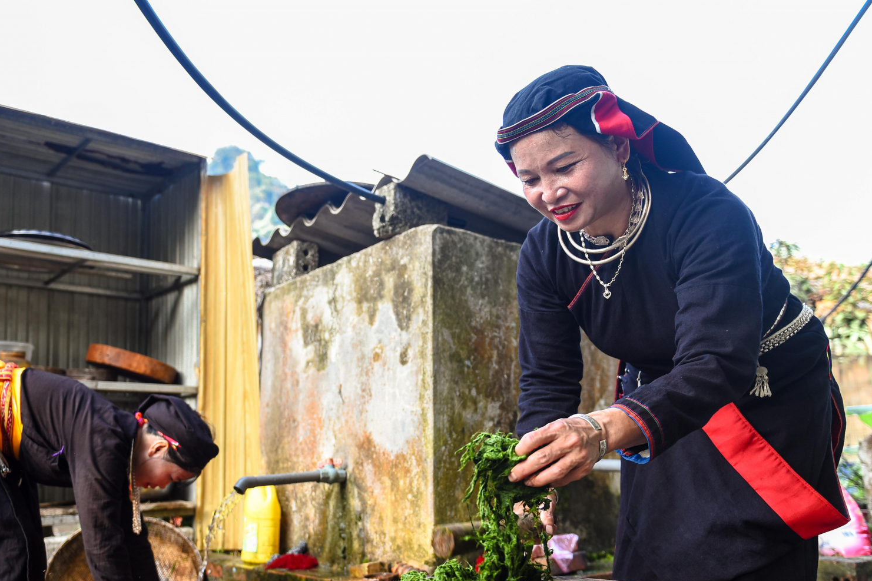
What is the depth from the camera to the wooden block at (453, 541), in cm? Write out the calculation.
Opposite edges: (431, 543), (476, 543)
True size across the view: about 19.9 cm
Size in the image = 476 - 431 = 45 px
Focal length: about 720 px
Distance = focal length * true size / size in the image = 720 * 19.9 / 45 = 318.4 cm
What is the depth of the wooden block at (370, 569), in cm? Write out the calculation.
Opposite edges: (349, 572), (389, 566)
True size across the view: about 19.4 cm
Size in the image = sqrt((389 - 349)^2 + (572 - 566)^2) = 40 px
Distance = focal length * true size / size in the image = 720 * 19.4 / 40 = 349.2 cm
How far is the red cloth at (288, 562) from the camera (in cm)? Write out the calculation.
Opposite edges: (266, 563), (318, 564)
True size across the view: about 28.6 cm
Size in the image = sqrt((318 - 266)^2 + (564 - 563)^2) = 52 px
Distance = focal length * true size / size in the image = 720 * 28.6 / 52 = 396.0 cm
